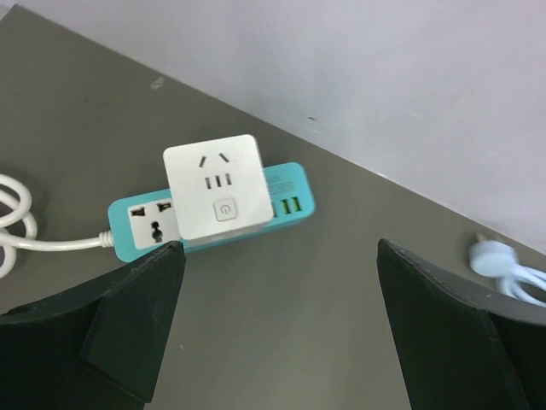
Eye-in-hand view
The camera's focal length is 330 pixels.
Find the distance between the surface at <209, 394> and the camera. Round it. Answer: approx. 10 inches
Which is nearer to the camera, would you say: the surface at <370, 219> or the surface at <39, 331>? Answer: the surface at <39, 331>
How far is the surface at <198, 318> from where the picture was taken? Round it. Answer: approx. 11 inches
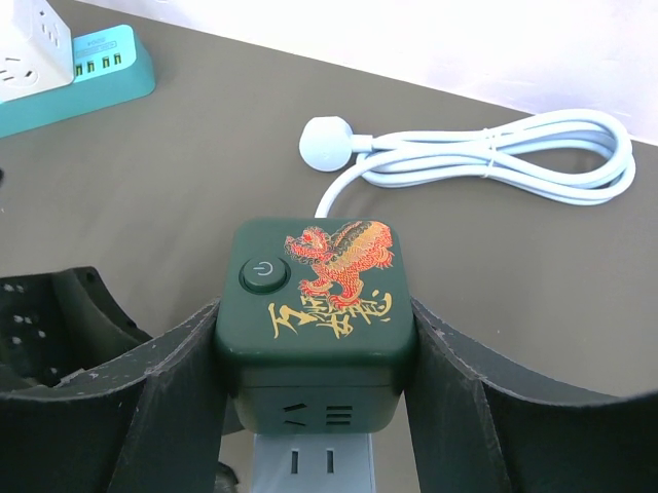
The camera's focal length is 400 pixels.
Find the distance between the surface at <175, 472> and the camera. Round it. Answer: approx. 3 inches
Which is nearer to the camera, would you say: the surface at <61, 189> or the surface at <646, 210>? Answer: the surface at <646, 210>
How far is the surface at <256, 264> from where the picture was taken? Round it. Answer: approx. 5 inches
